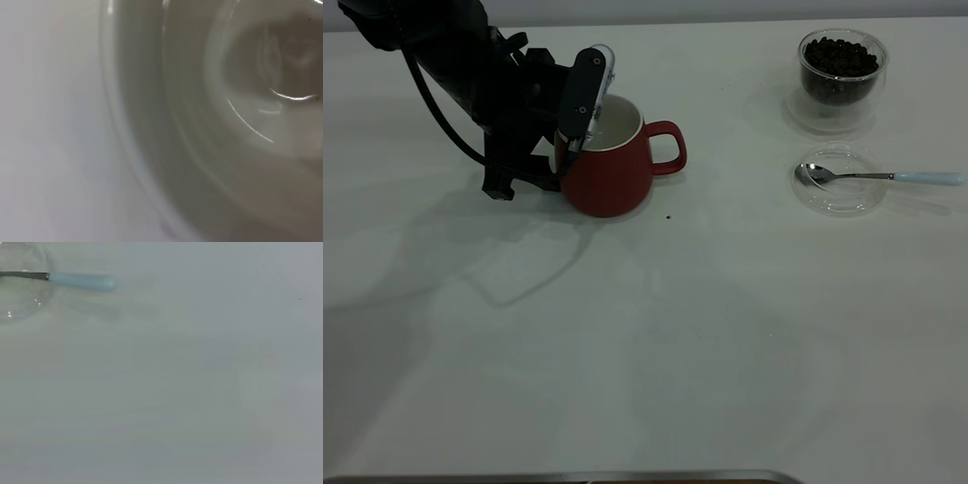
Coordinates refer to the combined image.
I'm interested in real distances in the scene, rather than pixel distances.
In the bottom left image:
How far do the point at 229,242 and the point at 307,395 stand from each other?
0.512 ft

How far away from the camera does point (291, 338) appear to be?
1.824 ft

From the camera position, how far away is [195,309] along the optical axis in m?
0.567

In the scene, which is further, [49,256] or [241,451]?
[49,256]

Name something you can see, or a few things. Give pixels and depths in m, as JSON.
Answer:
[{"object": "spoon", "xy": [41, 277], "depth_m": 0.574}]

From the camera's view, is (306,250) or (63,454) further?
(306,250)

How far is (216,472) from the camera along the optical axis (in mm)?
495

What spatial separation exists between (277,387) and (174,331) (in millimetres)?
91

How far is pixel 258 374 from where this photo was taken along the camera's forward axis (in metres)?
0.538

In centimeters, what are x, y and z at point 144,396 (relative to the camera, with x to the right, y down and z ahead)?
(-1.3, 2.5, 52.3)

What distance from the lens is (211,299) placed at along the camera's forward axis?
22.54 inches

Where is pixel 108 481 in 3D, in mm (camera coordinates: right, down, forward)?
(-38, 84, 487)

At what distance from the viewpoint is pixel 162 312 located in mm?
563

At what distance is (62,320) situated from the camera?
555 mm

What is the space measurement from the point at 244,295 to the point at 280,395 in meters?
0.094

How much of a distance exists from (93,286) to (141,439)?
14.3 centimetres

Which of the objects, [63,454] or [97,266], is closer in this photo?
[63,454]

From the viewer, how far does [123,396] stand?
522 mm
